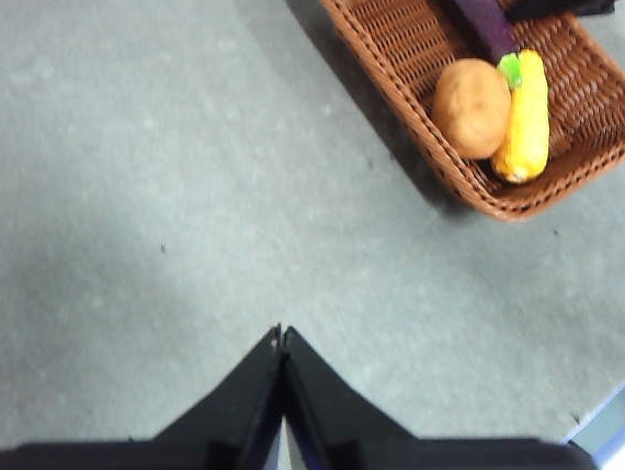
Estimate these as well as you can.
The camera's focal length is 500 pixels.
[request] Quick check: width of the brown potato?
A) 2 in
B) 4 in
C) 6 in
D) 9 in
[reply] A
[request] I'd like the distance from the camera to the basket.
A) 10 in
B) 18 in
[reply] B
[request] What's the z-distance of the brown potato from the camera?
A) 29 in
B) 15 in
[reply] B
